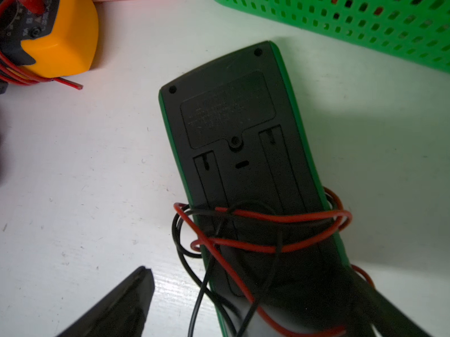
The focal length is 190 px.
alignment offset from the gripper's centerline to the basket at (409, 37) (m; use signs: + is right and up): (0.100, 0.102)
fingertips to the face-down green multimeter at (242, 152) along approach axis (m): 0.047
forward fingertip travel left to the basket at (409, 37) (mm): 73
